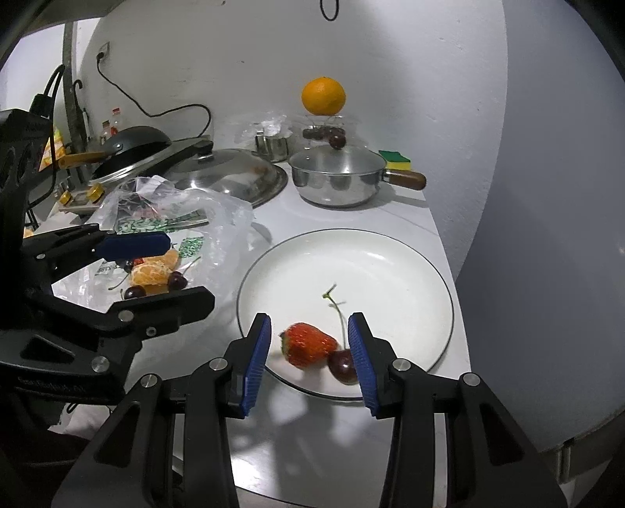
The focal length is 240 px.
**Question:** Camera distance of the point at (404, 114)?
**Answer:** 0.518 m.

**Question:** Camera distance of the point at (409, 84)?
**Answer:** 0.462 m.

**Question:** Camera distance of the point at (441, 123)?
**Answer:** 0.500 m.

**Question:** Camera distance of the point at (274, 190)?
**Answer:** 0.442 m.

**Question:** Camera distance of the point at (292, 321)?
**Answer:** 0.207 m.

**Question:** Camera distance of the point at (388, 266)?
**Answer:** 0.247 m.

